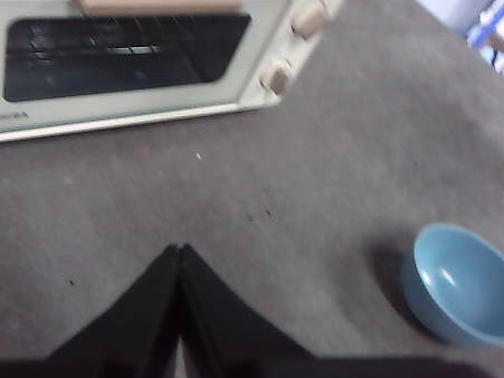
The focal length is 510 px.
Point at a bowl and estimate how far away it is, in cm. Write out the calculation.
Pixel: (463, 284)
Endpoints: (464, 228), (464, 345)
Size in the image = 345 - 228 = 117 px
Physical size ≈ 11.6 cm
Depth = focal length * physical size / size in the image = 510 * 11.6 / 117 = 50.6 cm
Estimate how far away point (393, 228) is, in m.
0.56
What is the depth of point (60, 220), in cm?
44.7
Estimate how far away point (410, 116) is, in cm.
71.2
